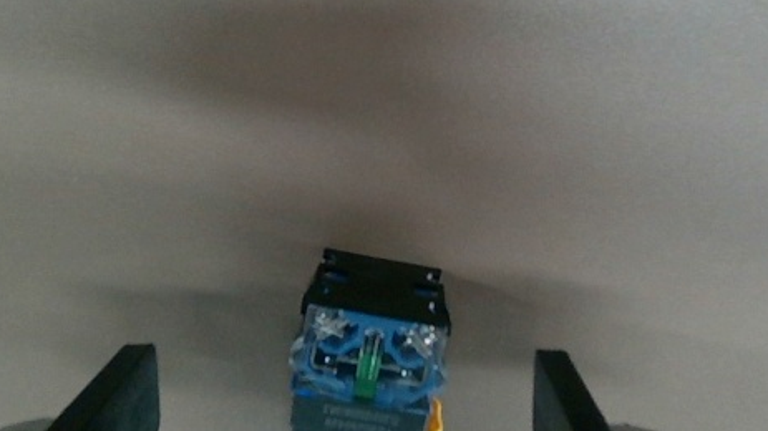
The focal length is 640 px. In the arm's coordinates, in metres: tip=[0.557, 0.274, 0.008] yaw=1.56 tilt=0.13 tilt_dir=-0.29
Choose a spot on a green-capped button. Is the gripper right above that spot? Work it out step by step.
Green-capped button: at (374, 372)
Spot straight below the gripper: (351, 365)
Gap right in the image ≈ 0.006 m
Gap up in the image ≈ 0.007 m
Image right, in the arm's axes = (cos(yaw), sin(yaw)) = (cos(1.56), sin(1.56)) = (0.011, 1.000)
Image up, in the arm's axes = (-sin(yaw), cos(yaw)) = (-1.000, 0.011)
Move = gap right * image right + gap up * image up = 0.006 * (0.011, 1.000) + 0.007 * (-1.000, 0.011) = (-0.007, 0.006) m
New position = tip + move = (0.557, 0.274) + (-0.007, 0.006) = (0.550, 0.280) m
Distance to move = sqrt((-0.007)^2 + 0.006^2) = 0.009 m
Lined up (within 0.02 m)? 0.009 < 0.02, so yes
